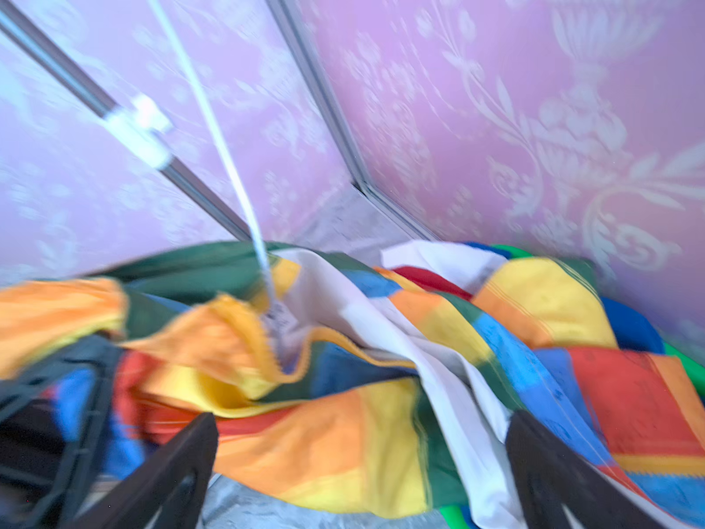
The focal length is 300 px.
How far is pixel (x=41, y=229) from pixel (x=686, y=227), in centimeters? Digits only.
Answer:
78.8
How far is pixel (x=569, y=68) from pixel (x=127, y=240), in centimeters? Digits only.
Answer:
68.2
How far is pixel (x=16, y=265) from pixel (x=125, y=174), in centimeters? Digits only.
Answer:
22.2
Relative to pixel (x=569, y=68), how far back does pixel (x=125, y=174) sit, in centimeters? Digits only.
Answer:
30.4
What's the distance to pixel (x=686, y=227) from the camera position, in centimeters? Digits only.
Answer:
20.3
Which sits in front relative to the camera, pixel (x=127, y=240) or pixel (x=41, y=229)?
Answer:
pixel (x=41, y=229)
Estimate how far from the lens pixel (x=461, y=387) is. Give it in centimeters. Digits only.
Answer:
20.5
